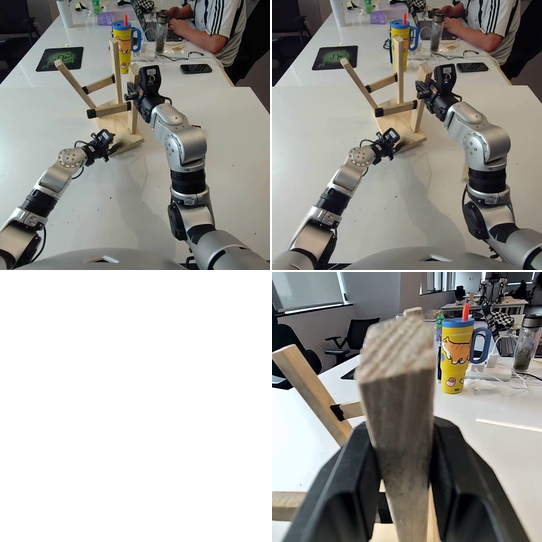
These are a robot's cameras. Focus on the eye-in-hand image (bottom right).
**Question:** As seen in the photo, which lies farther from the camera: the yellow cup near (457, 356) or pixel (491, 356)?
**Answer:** pixel (491, 356)

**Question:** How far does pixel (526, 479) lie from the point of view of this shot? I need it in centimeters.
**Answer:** 29.2 cm

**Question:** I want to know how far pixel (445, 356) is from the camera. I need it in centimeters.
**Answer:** 51.4 cm

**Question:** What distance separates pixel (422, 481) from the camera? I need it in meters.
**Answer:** 0.074 m

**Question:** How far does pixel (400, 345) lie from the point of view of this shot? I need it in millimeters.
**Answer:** 65 mm

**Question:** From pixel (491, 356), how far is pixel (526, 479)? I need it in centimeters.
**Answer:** 47.0 cm

